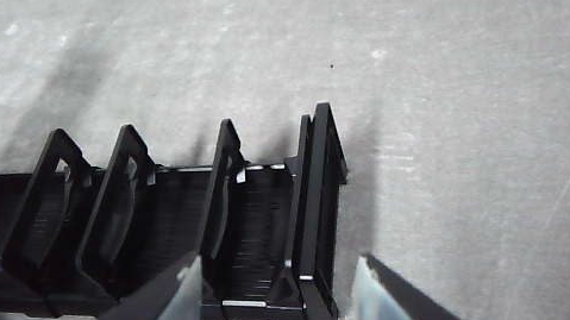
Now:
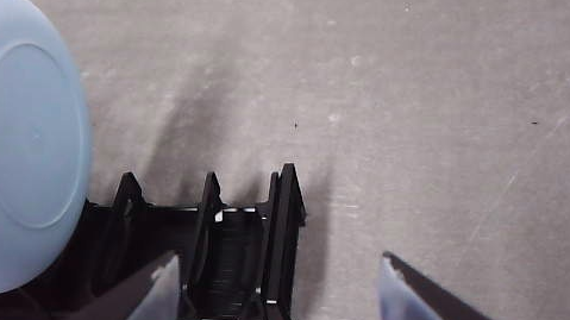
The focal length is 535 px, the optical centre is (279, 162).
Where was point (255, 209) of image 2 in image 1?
[284, 166]
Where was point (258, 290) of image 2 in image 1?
[289, 264]
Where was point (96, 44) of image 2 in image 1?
out of view
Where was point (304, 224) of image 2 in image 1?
[345, 182]
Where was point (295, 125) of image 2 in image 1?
[331, 66]
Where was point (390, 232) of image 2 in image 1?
[456, 188]
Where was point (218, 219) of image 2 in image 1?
[240, 179]
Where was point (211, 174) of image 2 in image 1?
[226, 121]
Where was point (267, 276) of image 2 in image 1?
[299, 246]
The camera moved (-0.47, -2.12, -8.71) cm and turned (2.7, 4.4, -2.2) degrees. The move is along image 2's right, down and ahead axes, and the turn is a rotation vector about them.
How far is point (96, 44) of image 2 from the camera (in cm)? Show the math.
Match in image 1: out of view, so can't triangulate
Estimated depth ≈ 66.8 cm
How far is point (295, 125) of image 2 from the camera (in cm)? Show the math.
Match in image 1: (331, 66)
Lens distortion: small
Corrected for the turn = (331, 66) rotated by (-2.7, -4.4, 2.2) degrees = (293, 93)
Disparity in y = 93 - 125 = -32 px
Pixels from centre = 93 - 162 = -69 px
Depth = (focal length * move down - pixels from centre * move ahead) / disparity = (535 * (-2.12) - (-69) * (-8.71)) / (-32) = (-1134.2 - 600.99) / (-32) = -1735.19 / (-32) = 54.2 cm
